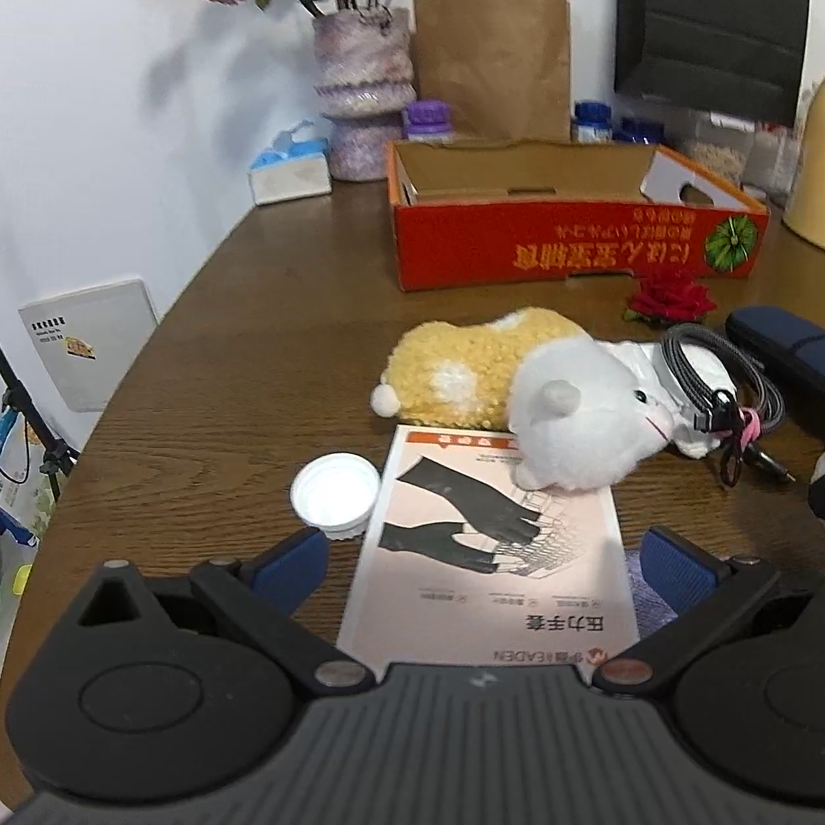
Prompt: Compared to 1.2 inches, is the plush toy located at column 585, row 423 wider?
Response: Yes.

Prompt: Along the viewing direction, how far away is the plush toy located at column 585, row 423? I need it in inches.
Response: 6.7

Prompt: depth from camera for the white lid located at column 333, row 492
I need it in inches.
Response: 8.3

